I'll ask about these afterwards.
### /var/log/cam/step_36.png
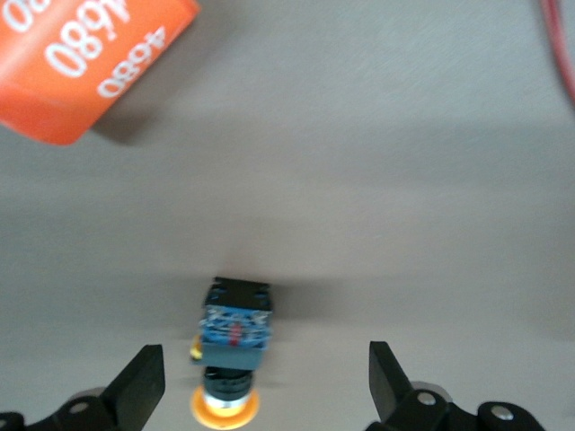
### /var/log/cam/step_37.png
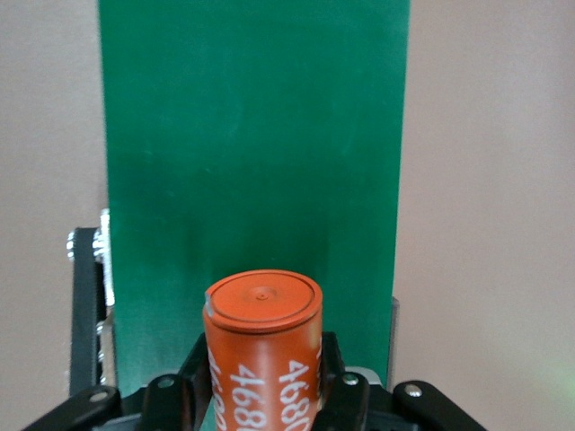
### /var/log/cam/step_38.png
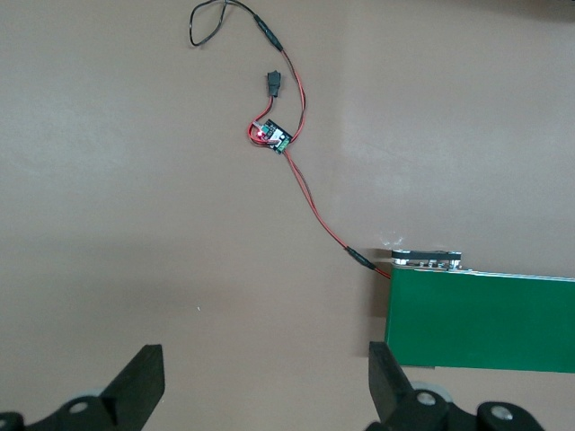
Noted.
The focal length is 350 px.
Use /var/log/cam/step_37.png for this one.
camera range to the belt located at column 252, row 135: 17 centimetres
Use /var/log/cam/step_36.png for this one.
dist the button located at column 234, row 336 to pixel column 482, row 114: 17 centimetres
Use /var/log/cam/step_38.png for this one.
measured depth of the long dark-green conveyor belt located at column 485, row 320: 53 centimetres
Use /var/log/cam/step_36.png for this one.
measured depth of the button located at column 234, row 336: 18 centimetres
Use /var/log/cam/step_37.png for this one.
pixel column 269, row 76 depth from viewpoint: 17 centimetres
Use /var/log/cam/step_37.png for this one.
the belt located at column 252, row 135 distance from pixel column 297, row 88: 3 centimetres
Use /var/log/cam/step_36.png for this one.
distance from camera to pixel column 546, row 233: 20 centimetres
